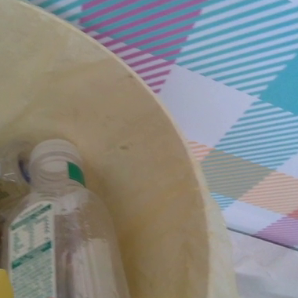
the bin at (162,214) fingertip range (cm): 9.0
